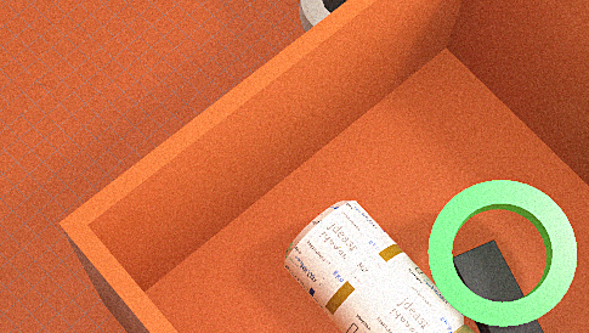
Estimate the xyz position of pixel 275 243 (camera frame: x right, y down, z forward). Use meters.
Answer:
(-0.017, 0.066, 0.921)

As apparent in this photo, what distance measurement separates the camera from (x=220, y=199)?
85.7 cm

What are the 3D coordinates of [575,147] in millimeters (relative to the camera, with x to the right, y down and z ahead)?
(240, -16, 923)

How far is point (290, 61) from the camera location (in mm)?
742

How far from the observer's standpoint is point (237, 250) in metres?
0.917

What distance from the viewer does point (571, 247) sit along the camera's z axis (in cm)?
82.0

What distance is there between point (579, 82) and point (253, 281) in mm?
313

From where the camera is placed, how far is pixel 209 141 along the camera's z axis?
73.8 centimetres

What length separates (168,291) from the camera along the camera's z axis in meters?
0.903

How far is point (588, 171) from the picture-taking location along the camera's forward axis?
0.932 metres

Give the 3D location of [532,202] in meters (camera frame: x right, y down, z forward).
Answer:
(0.183, 0.028, 0.829)

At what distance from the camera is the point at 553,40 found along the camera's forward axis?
33.14 inches

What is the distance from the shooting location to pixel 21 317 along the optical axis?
89.4cm
